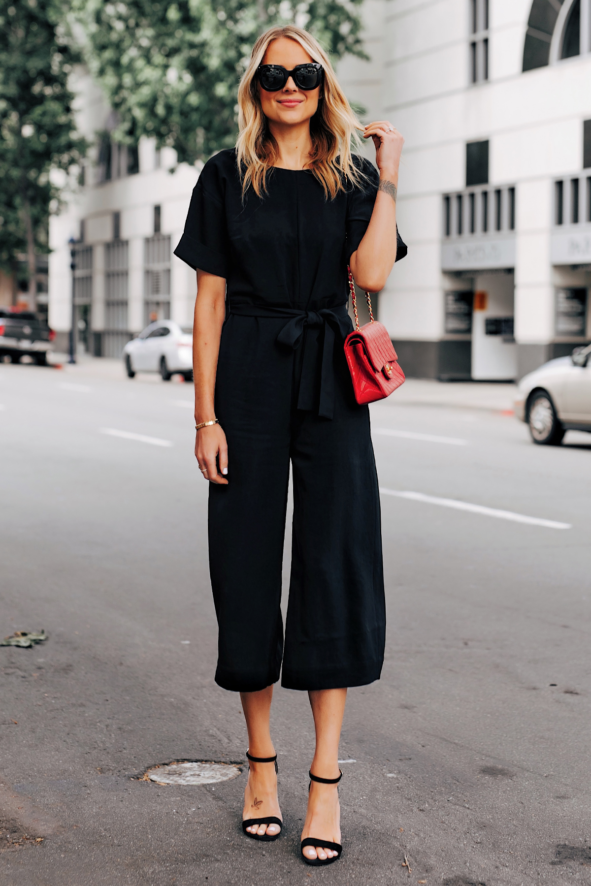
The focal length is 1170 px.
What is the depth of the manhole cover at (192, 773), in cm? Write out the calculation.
Edges: (145, 773), (240, 773)
Real size ≈ 30.0 cm
Size in pixels = 240 - 145 = 95 px
Depth = focal length × real size / size in pixels = 1170 × 30.0 / 95 = 369.5 cm
